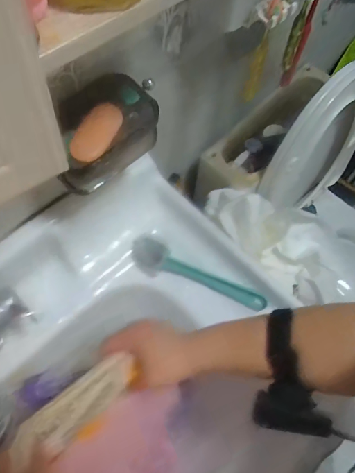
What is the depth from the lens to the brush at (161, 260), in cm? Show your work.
Edge pixels: (133, 242), (260, 311)
Actual span parallel to the image plane ≈ 21.6 cm
Span in pixels = √((260 - 133)² + (311 - 242)²) = 145 px
Focal length ≈ 390 px
Distance = focal length × actual span / span in pixels = 390 × 21.6 / 145 = 58.1 cm
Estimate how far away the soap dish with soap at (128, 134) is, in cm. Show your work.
Edge pixels: (102, 75), (101, 186)
Actual span parallel to the image plane ≈ 12.8 cm
Span in pixels = √((102 - 101)² + (186 - 75)²) = 111 px
Distance = focal length × actual span / span in pixels = 390 × 12.8 / 111 = 45.0 cm
